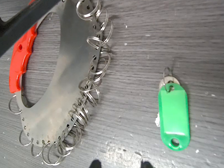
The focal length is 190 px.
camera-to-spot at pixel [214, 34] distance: 0.12 meters
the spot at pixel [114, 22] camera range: 0.17 meters
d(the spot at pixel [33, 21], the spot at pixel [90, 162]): 0.14 meters
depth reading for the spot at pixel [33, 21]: 0.15 meters
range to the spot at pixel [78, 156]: 0.21 meters
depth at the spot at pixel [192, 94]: 0.14 meters
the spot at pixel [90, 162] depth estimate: 0.20 meters
